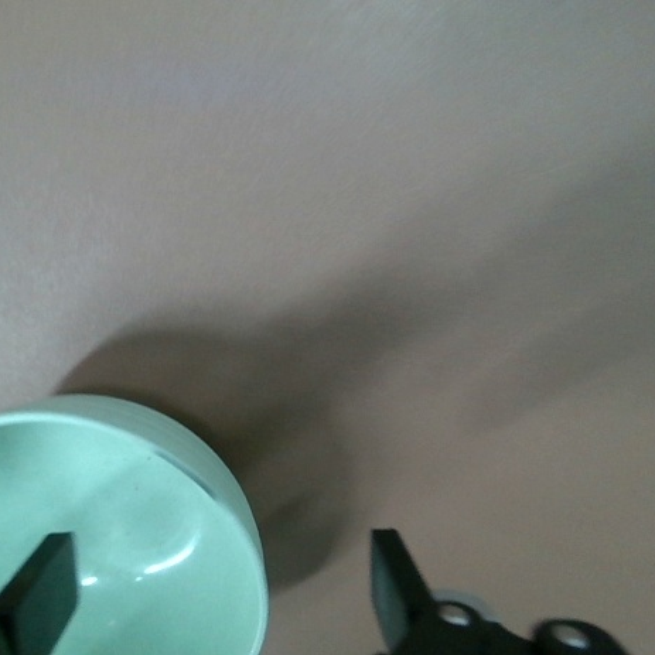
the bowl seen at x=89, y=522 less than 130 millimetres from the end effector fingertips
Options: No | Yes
Yes
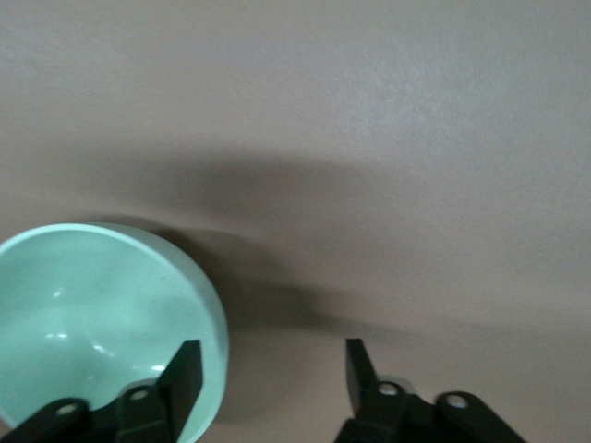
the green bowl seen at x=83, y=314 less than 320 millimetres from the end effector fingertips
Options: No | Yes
Yes
